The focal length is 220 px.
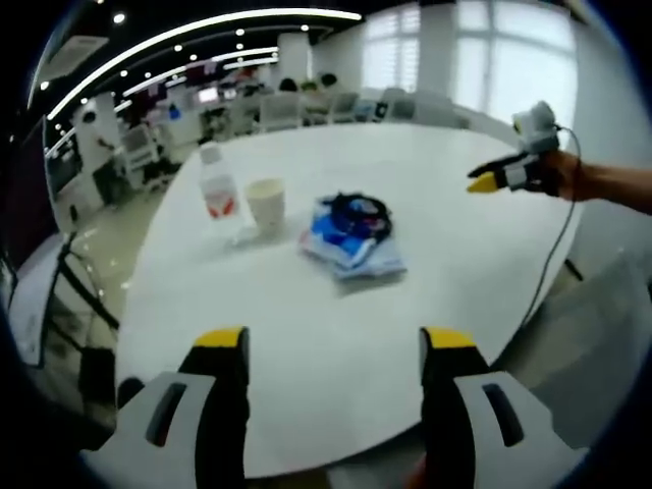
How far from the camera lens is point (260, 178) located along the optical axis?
0.557m

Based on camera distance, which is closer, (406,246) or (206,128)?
(406,246)

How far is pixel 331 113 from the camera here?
2310 millimetres

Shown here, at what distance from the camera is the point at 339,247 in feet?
1.038

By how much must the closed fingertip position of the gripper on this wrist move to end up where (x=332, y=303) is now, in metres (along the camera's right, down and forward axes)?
(0.002, 0.031, 0.148)

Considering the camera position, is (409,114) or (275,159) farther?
(409,114)

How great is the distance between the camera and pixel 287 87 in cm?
205.6

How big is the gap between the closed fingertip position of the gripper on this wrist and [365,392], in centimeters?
13.0

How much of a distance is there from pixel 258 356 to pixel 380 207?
1.009 ft

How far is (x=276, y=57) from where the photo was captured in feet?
12.706

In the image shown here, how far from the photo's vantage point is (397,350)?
0.220 metres

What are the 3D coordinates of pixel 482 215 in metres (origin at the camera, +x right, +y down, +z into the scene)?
(0.364, -0.060, 0.435)

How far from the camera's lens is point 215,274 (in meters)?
0.302

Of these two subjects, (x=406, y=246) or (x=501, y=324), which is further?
(x=406, y=246)

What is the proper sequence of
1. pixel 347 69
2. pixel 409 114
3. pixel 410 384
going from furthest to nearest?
pixel 347 69 → pixel 409 114 → pixel 410 384

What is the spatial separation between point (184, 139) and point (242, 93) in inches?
72.97

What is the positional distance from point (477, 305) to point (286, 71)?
5.991 metres

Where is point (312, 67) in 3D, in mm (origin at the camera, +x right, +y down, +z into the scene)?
(-526, -4430, 4263)

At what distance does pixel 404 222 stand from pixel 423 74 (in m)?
3.347

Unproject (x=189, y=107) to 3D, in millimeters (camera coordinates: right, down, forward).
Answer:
(-3167, -2942, 3351)

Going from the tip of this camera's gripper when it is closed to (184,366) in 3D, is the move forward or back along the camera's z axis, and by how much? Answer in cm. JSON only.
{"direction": "back", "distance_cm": 6.0}

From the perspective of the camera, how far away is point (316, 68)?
4408mm

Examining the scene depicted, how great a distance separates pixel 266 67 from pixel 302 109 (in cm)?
351.9

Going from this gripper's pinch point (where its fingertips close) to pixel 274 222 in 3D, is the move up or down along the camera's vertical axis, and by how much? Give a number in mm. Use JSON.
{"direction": "up", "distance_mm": 80}

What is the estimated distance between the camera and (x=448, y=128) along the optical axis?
136.1 cm

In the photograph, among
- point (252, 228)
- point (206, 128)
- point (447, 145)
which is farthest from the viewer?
point (206, 128)

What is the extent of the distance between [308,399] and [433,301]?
0.673ft
